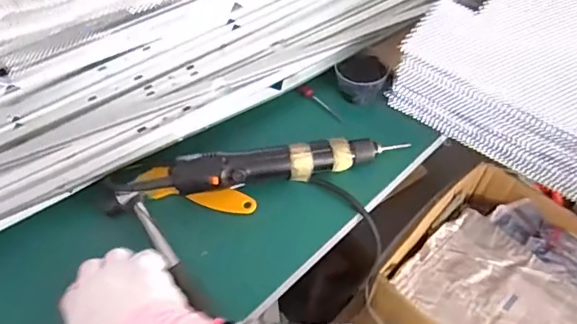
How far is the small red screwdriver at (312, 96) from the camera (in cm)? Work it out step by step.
Opposite edges: (298, 87), (342, 121)
True size across the view: about 6.9 cm
Size in the image = sqrt((342 - 298)^2 + (121 - 87)^2) = 56 px
Focal length: about 490 px
Distance from the camera = focal length * true size / size in the image = 490 * 6.9 / 56 = 60.4 cm
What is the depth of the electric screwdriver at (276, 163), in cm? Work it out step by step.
Opposite edges: (169, 173), (410, 146)
True size across the view: about 25.8 cm
Size in the image = sqrt((410 - 169)^2 + (173 - 146)^2) = 243 px
Distance from the camera = focal length * true size / size in the image = 490 * 25.8 / 243 = 52.0 cm
